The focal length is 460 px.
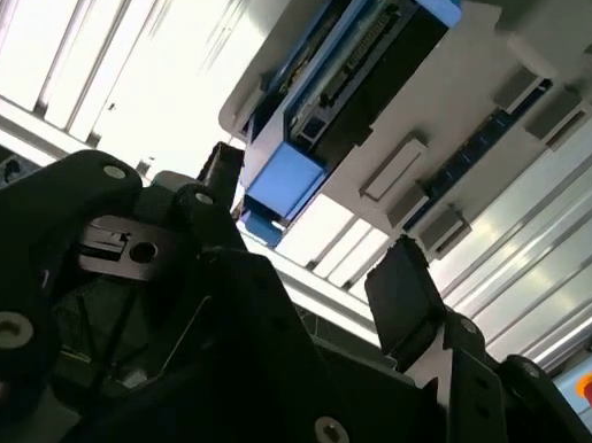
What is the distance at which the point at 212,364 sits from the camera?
7.4 cm

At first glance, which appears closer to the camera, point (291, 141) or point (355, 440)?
point (355, 440)

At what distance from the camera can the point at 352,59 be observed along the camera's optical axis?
16.4 centimetres

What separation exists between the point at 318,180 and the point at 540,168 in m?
0.255

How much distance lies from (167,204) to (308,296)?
314 millimetres

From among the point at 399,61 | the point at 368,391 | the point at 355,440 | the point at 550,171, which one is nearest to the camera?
the point at 355,440

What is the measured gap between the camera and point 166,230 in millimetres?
97

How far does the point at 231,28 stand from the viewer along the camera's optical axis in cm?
30.0

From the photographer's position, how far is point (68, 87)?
0.314 metres

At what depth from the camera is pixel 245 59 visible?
0.309m

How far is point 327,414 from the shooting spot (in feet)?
0.214

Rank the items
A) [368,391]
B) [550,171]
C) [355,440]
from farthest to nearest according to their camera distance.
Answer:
[550,171]
[368,391]
[355,440]

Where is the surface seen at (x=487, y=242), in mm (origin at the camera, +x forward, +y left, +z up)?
(389, -162, -18)

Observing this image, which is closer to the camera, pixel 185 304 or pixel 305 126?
pixel 185 304

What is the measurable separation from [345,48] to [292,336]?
0.128 m

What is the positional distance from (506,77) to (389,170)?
0.322 ft

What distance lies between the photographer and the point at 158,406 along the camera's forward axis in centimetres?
6.3

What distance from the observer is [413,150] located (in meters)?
0.327

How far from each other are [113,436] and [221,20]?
0.289m

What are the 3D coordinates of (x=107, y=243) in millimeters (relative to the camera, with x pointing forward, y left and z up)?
(94, 39, -5)

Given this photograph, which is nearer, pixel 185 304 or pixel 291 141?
pixel 185 304

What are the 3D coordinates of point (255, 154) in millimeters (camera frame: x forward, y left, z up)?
(211, 19, 31)

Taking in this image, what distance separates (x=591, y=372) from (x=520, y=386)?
39.9 centimetres
